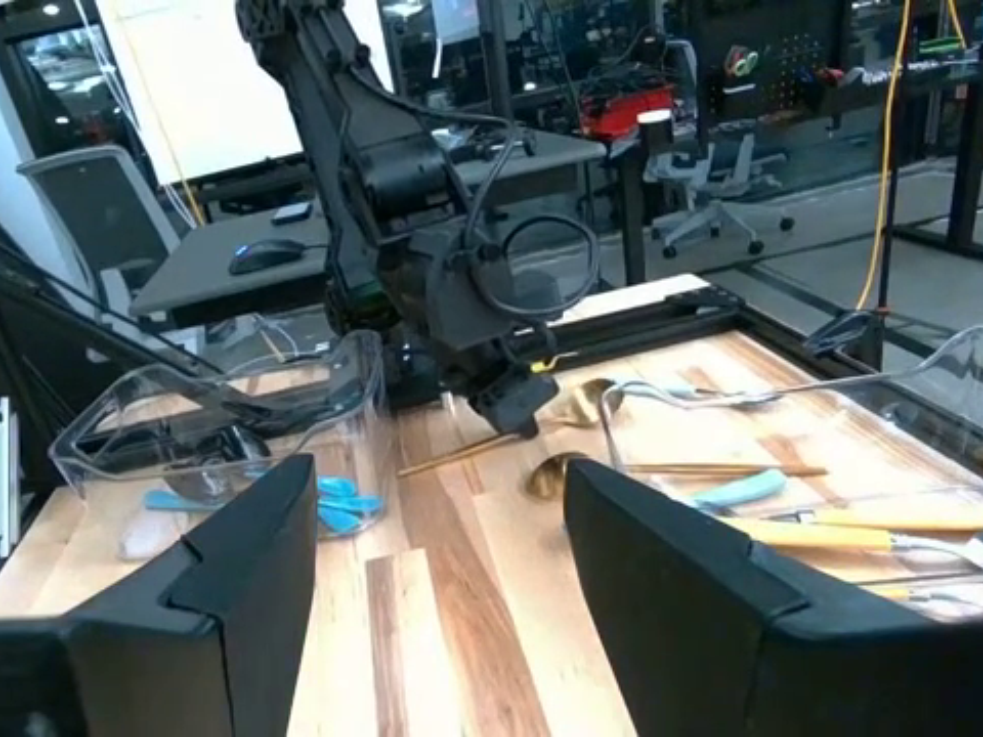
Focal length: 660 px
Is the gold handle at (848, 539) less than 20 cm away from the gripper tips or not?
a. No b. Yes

a.

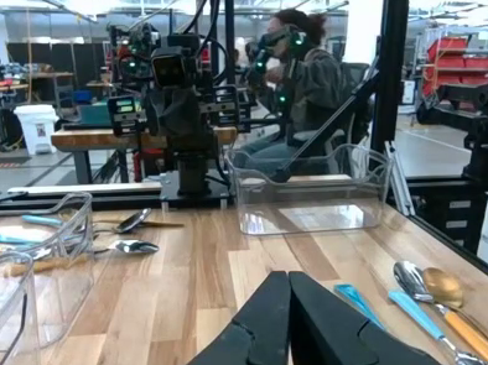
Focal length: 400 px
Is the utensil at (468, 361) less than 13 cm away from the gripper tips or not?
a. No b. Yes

a.

